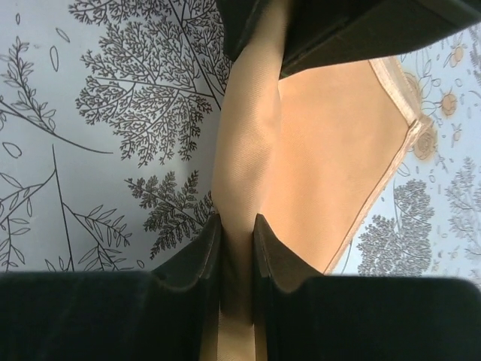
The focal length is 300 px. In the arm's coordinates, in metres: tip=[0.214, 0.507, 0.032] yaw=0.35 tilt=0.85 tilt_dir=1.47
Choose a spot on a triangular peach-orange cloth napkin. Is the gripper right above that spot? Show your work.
Triangular peach-orange cloth napkin: at (313, 142)
Going straight down, the gripper lands at: (229, 217)
Gap right in the picture: about 0.053 m
Gap up in the picture: about 0.040 m
Picture right, in the arm's axes = (cos(yaw), sin(yaw)) = (cos(0.35), sin(0.35)) = (0.939, 0.343)
Picture up, in the arm's axes = (-sin(yaw), cos(yaw)) = (-0.343, 0.939)
Move = gap right * picture right + gap up * picture up = 0.053 * (0.939, 0.343) + 0.040 * (-0.343, 0.939) = (0.036, 0.056) m
Goal = tip + move = (0.214, 0.507) + (0.036, 0.056) = (0.250, 0.563) m
Distance to move = sqrt(0.036^2 + 0.056^2) = 0.067 m
Lined up (within 0.02 m)? 0.067 >= 0.02, so no
